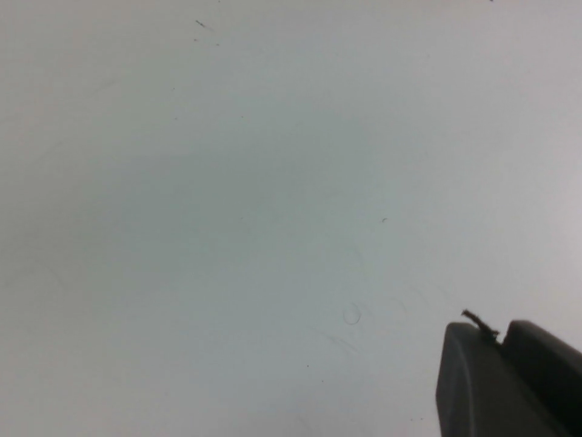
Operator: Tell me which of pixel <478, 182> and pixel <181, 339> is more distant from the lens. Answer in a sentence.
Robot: That would be pixel <478, 182>.
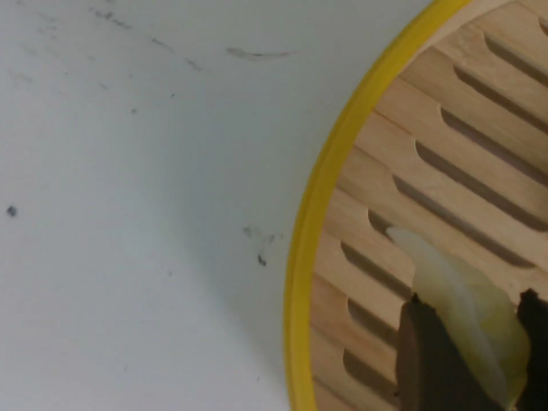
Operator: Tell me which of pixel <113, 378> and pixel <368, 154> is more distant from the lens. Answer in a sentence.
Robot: That would be pixel <113, 378>.
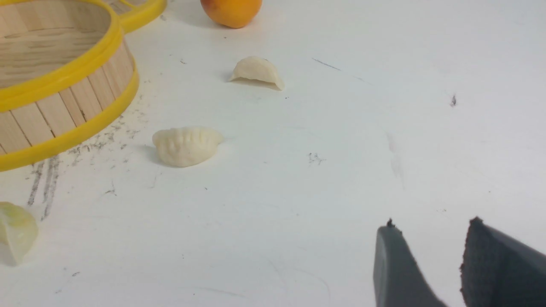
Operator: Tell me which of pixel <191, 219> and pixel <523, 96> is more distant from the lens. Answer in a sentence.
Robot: That would be pixel <523, 96>.
